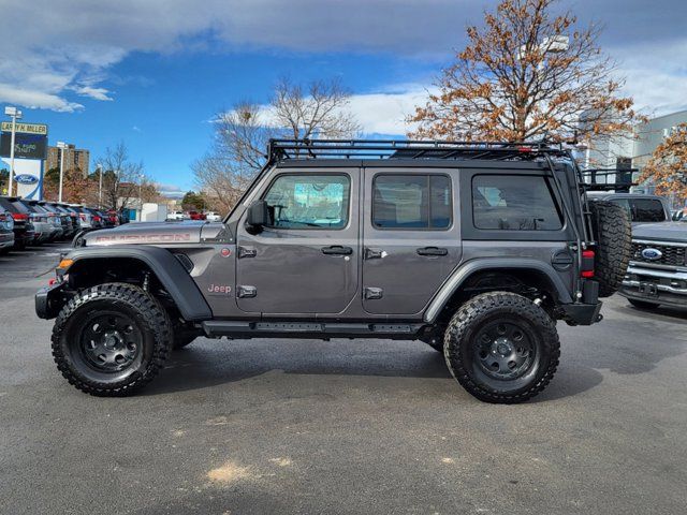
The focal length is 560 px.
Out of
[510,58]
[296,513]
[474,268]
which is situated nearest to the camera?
[296,513]

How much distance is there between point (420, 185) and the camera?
479 centimetres

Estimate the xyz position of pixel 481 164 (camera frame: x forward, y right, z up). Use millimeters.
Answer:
(4789, 1190, 801)

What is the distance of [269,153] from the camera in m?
4.76

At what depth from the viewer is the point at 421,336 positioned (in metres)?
4.85

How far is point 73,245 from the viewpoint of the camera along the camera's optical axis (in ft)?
15.9

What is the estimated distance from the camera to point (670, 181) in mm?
17984

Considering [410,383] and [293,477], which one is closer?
[293,477]

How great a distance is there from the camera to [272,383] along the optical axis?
5051 millimetres

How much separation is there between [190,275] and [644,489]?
3.56 meters

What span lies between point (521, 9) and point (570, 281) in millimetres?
15753

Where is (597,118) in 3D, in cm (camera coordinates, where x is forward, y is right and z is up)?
(1817, 831, 455)

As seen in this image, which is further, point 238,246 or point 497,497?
point 238,246

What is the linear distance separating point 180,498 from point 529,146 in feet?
12.9

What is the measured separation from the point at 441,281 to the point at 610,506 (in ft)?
6.83

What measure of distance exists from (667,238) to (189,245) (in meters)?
7.30

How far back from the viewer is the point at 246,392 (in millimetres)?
4801

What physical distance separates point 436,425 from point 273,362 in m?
2.19

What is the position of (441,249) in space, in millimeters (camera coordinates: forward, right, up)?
(4613, 816, 67)

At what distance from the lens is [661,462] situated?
356 cm

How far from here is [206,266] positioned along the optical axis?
4637mm

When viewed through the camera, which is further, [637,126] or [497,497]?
[637,126]

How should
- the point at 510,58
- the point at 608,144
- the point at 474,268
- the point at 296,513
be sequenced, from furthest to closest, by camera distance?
the point at 608,144, the point at 510,58, the point at 474,268, the point at 296,513
